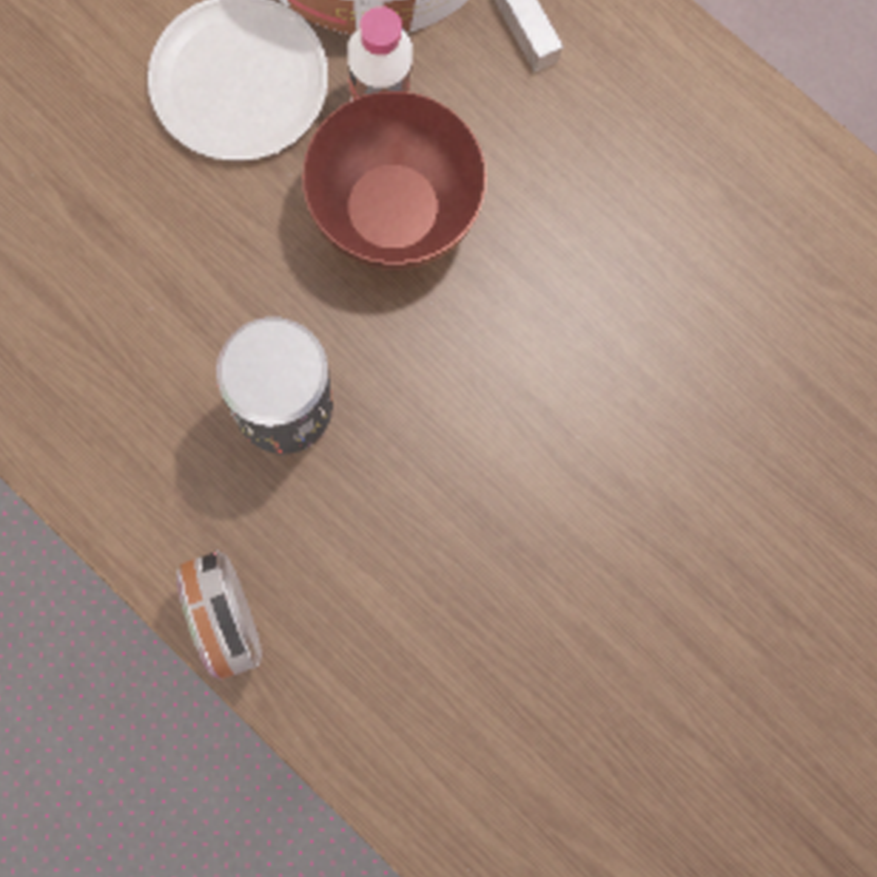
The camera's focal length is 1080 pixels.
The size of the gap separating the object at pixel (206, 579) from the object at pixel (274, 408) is 8 centimetres.
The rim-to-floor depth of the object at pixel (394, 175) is 5 centimetres.
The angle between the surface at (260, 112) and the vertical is 90°.
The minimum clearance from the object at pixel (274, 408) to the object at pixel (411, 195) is 8 centimetres.
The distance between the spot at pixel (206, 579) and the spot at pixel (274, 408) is 12 centimetres.
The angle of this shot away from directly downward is 12°.
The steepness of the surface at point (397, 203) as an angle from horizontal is 0°.
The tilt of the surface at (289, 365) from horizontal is 0°.
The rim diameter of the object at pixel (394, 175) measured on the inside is 13 centimetres.
